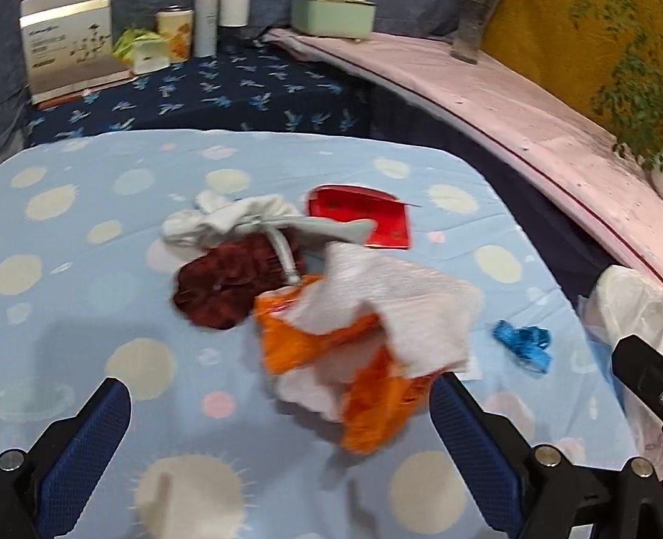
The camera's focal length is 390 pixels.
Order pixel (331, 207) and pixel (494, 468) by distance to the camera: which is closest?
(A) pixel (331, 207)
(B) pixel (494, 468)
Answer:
(B)
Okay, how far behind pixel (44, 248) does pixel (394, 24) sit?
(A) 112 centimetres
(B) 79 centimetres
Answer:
(B)
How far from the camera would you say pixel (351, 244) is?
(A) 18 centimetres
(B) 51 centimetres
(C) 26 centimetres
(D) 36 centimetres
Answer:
(C)
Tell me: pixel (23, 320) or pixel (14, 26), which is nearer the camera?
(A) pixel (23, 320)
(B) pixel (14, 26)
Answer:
(A)
